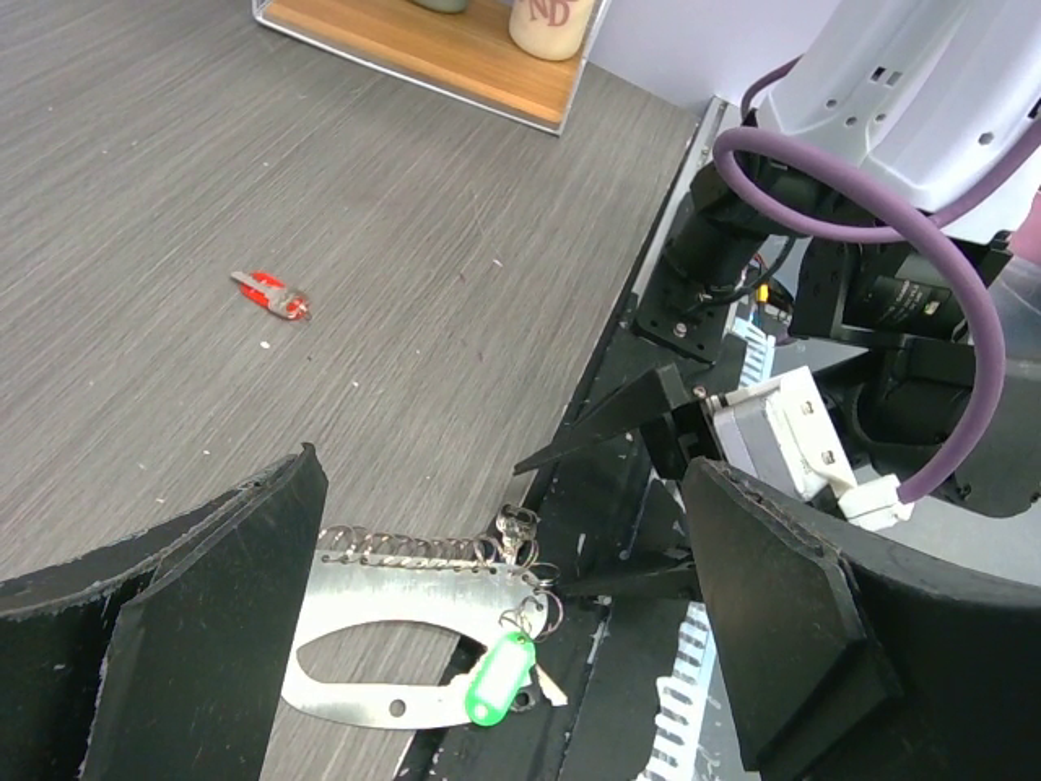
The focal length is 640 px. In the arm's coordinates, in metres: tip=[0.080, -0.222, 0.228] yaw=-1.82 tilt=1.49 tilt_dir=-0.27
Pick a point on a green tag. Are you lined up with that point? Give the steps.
Green tag: at (496, 684)
Where the gripper would land if lowered vertically: (403, 670)
Error right in the picture ≈ 0.046 m
Error up in the picture ≈ -0.007 m
Picture right, in the arm's axes = (cos(yaw), sin(yaw)) = (cos(-1.82), sin(-1.82)) = (-0.247, -0.969)
Picture up, in the arm's axes = (-sin(yaw), cos(yaw)) = (0.969, -0.247)
Move = error right × picture right + error up × picture up = 0.046 × (-0.247, -0.969) + (-0.007) × (0.969, -0.247) = (-0.018, -0.043) m
Target = tip + move = (0.080, -0.222) + (-0.018, -0.043) = (0.062, -0.265) m
Length of the move = √((-0.018)² + (-0.043)²) = 0.047 m
Lined up (within 0.02 m)? 0.047 ≥ 0.02, so no
